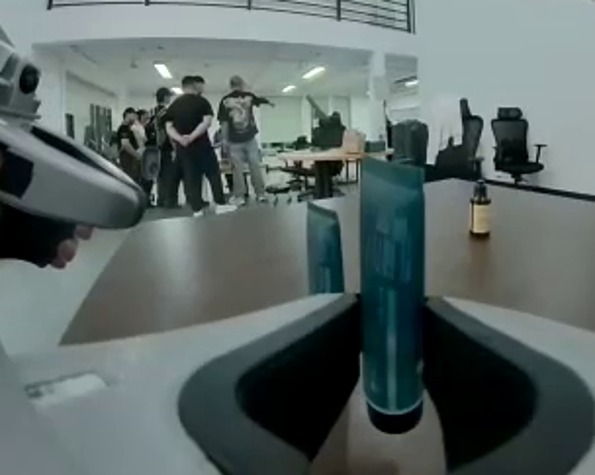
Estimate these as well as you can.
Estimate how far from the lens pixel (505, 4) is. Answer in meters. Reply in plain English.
Pixel (505, 4) has a depth from the camera of 2.29 metres.
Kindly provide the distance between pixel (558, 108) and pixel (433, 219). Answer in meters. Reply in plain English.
The Euclidean distance from pixel (558, 108) to pixel (433, 219) measures 3.45 metres.
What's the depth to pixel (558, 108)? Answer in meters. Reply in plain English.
Pixel (558, 108) appears at a camera distance of 2.22 metres.
